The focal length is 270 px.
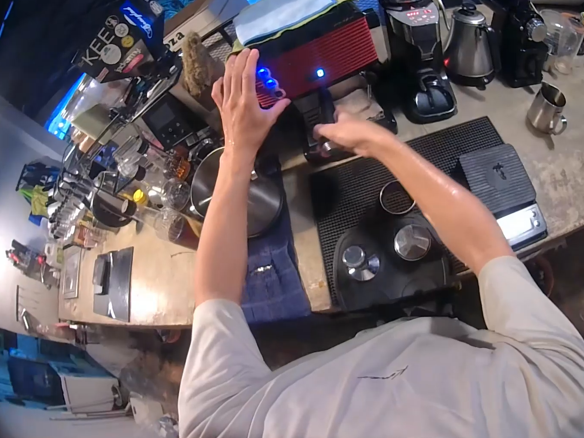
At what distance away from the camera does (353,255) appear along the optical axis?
0.406m

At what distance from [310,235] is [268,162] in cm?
23.2

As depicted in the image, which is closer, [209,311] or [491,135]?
[209,311]

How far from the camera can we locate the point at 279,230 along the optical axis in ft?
1.946

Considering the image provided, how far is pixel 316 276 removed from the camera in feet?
1.699

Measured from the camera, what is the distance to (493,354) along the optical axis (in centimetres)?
16.8

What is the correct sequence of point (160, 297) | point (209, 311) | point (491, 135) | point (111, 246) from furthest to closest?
1. point (111, 246)
2. point (160, 297)
3. point (491, 135)
4. point (209, 311)

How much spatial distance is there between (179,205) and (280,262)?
27.6cm

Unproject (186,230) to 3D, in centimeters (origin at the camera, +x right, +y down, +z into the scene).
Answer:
(-23.5, 2.6, 55.2)

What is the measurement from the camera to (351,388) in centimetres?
20.9

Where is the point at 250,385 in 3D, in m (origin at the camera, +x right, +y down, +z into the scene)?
(-0.050, 0.177, 0.241)

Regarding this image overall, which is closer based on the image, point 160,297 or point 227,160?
point 227,160

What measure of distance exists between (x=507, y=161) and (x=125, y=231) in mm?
1298

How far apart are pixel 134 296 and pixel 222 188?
71.6 cm

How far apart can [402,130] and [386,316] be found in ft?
3.198

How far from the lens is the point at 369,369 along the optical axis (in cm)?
23.6

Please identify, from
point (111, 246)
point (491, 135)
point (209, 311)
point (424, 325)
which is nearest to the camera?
point (209, 311)

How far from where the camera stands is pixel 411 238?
40.8 cm

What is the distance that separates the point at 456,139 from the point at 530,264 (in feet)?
3.172

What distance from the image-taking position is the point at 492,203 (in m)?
0.362

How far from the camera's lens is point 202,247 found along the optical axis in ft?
1.218

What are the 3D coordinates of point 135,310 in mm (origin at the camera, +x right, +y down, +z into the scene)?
(-578, 329, 794)

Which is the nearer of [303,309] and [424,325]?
[424,325]
